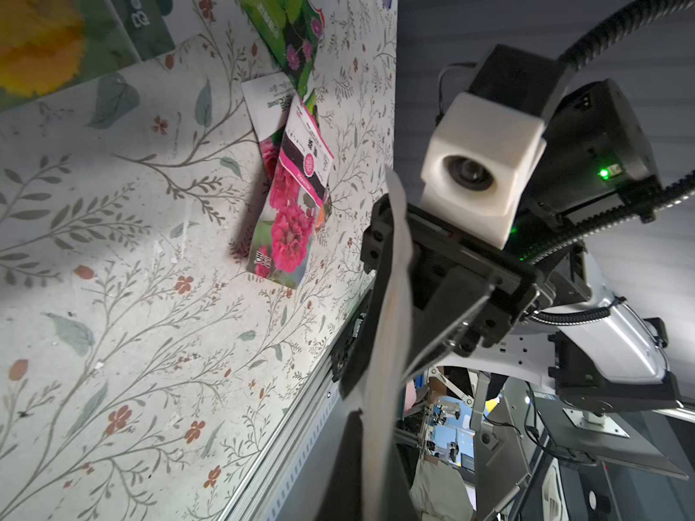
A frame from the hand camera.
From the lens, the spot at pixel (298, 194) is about 323mm away.
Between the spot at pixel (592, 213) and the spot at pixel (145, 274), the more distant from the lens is the spot at pixel (145, 274).
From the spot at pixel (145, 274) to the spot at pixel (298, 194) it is 168mm.
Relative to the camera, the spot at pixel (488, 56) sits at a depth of 99mm.
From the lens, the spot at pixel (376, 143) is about 550mm away.
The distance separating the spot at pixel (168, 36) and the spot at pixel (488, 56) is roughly 191mm.
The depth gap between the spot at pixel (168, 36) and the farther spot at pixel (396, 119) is 499mm.
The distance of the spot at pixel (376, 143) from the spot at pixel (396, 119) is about 180mm.
